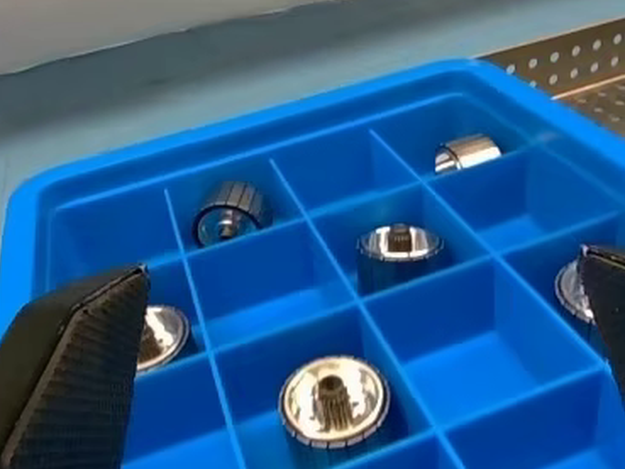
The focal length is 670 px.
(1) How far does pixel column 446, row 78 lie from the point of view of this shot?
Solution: The camera is 31.9 cm from pixel column 446, row 78.
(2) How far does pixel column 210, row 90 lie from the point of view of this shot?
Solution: The camera is 46.7 cm from pixel column 210, row 90.
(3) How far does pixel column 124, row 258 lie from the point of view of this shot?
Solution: The camera is 29.8 cm from pixel column 124, row 258.
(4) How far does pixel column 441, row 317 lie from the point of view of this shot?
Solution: The camera is 23.7 cm from pixel column 441, row 317.
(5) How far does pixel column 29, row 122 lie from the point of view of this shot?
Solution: The camera is 46.2 cm from pixel column 29, row 122.
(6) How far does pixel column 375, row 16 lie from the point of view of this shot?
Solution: The camera is 54.0 cm from pixel column 375, row 16.
